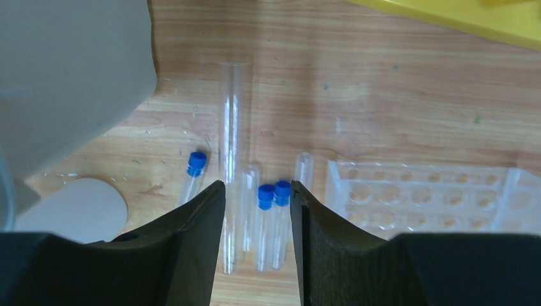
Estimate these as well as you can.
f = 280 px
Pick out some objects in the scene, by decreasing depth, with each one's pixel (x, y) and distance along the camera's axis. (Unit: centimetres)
1. blue-capped test tube: [263, 227]; 23.3 cm
2. blue-capped test tube: [281, 222]; 22.9 cm
3. blue-capped test tube: [191, 184]; 22.6 cm
4. clear plastic tube: [250, 183]; 21.9 cm
5. clear plastic tube: [303, 172]; 21.0 cm
6. clear plastic tube: [230, 141]; 20.8 cm

